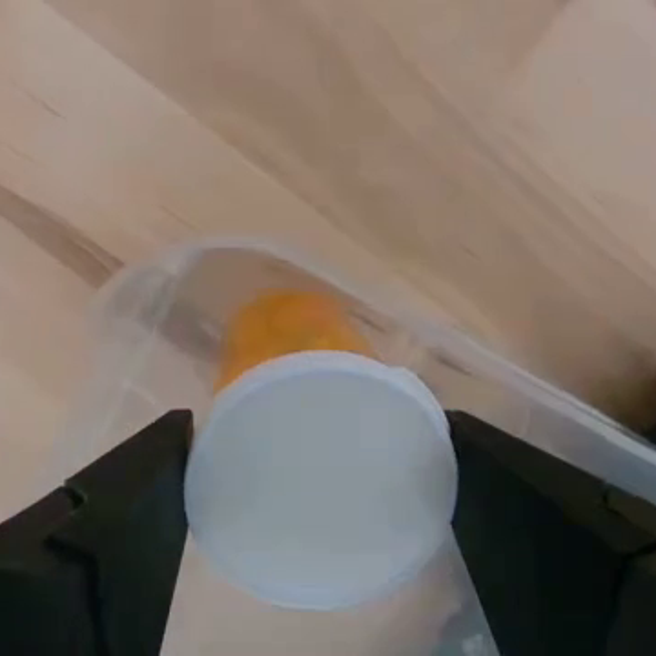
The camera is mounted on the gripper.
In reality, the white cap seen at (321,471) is 0.042 meters wide.
